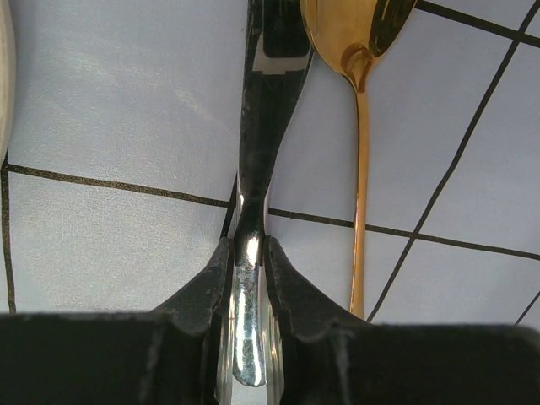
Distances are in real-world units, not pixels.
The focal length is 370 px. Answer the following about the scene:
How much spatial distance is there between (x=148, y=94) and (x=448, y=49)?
103mm

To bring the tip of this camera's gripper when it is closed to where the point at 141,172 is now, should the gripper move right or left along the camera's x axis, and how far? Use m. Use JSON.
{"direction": "left", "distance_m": 0.039}

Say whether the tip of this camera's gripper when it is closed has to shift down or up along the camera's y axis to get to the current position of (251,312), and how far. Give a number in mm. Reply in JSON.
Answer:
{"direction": "down", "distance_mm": 28}

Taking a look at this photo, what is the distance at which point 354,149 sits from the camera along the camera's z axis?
138 mm

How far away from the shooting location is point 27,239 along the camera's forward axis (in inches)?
5.34

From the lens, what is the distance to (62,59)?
0.109 meters

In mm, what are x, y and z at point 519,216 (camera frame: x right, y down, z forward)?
(110, 6, 165)

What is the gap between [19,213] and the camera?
130 mm

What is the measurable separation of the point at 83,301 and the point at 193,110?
97 mm

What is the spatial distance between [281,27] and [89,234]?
0.103 metres

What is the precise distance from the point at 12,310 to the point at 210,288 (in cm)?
11.6

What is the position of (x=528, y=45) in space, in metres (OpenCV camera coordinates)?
(0.090, -0.054, 0.129)

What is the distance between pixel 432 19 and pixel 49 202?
148 millimetres

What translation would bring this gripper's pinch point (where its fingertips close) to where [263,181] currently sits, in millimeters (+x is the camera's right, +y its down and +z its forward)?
(6, -25, -13)

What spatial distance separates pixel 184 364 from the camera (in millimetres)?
45

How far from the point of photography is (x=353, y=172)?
142 millimetres

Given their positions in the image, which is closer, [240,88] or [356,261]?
[240,88]

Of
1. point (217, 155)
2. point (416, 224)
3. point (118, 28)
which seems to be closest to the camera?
point (118, 28)

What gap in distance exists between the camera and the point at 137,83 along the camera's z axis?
11.6cm

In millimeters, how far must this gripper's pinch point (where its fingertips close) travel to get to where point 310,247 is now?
26

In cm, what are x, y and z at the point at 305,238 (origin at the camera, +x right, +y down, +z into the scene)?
(1.5, 1.5, 15.4)

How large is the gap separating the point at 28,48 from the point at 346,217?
0.413 feet

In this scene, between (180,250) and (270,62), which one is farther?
(180,250)

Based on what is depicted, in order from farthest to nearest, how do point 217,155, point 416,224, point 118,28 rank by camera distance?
1. point 416,224
2. point 217,155
3. point 118,28

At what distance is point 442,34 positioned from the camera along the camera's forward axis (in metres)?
0.123

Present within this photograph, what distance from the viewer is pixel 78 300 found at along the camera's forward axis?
0.502 feet
